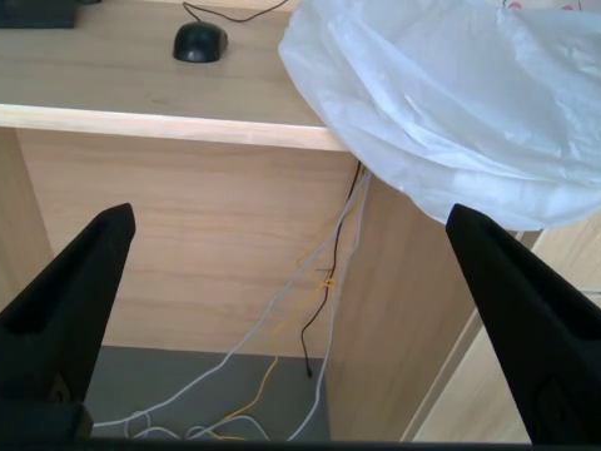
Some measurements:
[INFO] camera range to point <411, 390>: 59.8 centimetres.
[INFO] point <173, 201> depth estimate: 85.6 centimetres.
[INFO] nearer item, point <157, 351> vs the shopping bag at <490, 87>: The shopping bag at <490, 87>.
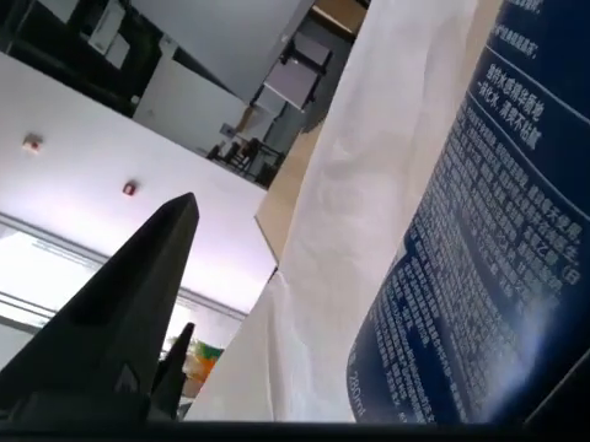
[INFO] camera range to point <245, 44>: 64.9 centimetres.
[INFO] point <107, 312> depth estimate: 8.0 centimetres.
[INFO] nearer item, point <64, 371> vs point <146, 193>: Point <64, 371>.
